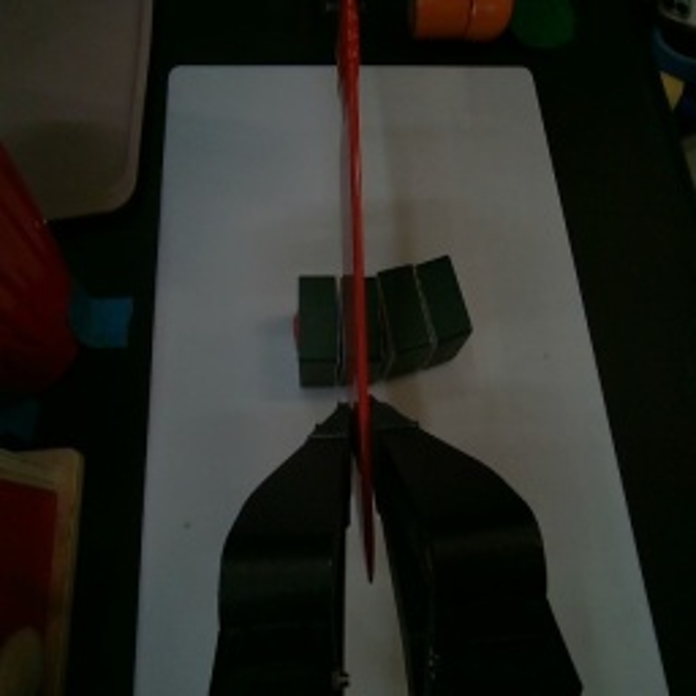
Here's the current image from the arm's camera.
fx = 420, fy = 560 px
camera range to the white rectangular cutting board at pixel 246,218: 10 inches.
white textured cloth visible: NO.
